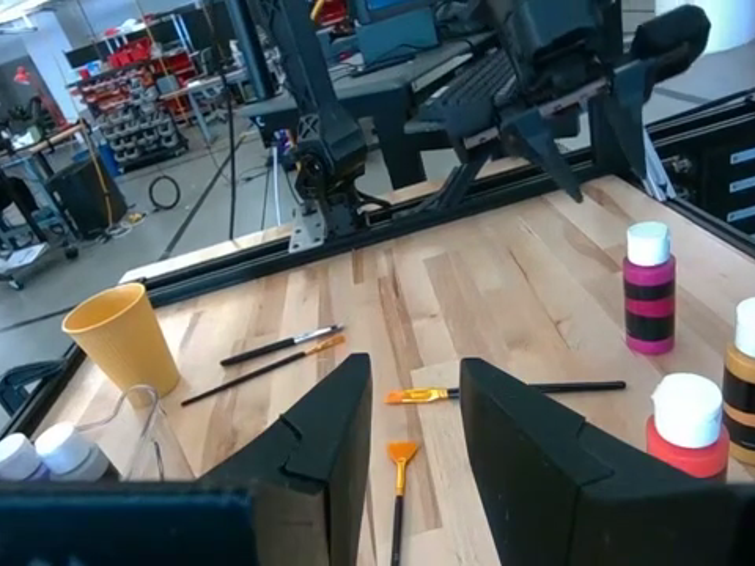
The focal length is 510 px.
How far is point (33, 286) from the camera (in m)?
3.251
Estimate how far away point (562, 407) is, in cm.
7.9
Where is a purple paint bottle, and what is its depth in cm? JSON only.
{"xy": [650, 261], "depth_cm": 38.3}
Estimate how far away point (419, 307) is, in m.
0.558
